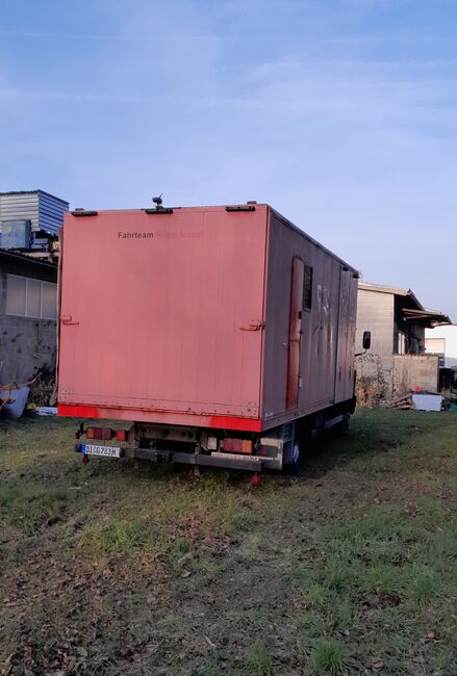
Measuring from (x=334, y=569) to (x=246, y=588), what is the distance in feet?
2.31

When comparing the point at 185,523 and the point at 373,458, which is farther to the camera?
the point at 373,458

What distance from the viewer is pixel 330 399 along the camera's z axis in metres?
10.4

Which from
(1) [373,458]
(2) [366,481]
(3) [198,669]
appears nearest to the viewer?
(3) [198,669]

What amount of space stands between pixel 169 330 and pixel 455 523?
11.8 ft

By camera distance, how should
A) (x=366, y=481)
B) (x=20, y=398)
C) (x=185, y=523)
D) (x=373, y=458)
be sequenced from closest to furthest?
(x=185, y=523)
(x=366, y=481)
(x=373, y=458)
(x=20, y=398)

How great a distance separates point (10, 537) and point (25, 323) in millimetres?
10651

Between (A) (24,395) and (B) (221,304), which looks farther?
(A) (24,395)

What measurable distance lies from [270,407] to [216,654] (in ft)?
11.5

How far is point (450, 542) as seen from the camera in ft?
17.7

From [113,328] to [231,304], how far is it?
57.5 inches

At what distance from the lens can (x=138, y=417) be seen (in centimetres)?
698

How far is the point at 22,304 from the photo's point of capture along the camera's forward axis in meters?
15.6

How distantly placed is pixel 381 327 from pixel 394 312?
784 millimetres

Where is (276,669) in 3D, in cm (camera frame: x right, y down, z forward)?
(27, 185, 340)

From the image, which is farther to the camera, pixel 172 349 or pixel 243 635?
pixel 172 349

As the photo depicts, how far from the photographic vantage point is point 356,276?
477 inches

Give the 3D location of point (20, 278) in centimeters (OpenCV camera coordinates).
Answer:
(-526, -151, 1542)

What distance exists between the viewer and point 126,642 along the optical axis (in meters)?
3.68

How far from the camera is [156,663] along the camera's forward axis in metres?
3.46

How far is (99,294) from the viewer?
7.17 meters

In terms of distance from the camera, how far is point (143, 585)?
4.52 meters

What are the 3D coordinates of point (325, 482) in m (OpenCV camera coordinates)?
(1.29, 1.92, 8.13)
